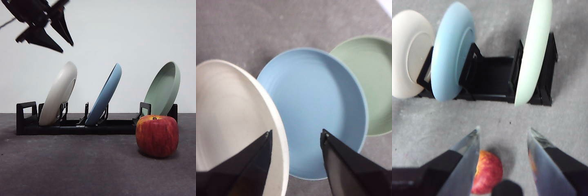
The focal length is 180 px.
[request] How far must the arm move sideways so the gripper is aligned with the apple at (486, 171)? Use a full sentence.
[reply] Laterally, the apple at (486, 171) lies away from the gripper tips by 2.7 centimeters to the left.
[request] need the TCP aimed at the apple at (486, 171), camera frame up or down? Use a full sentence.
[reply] Pointing the TCP at the apple at (486, 171) means moving it in the image down.
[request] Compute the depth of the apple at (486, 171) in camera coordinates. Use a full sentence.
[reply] From the viewpoint of this photo, the apple at (486, 171) is 29.0 centimeters away.
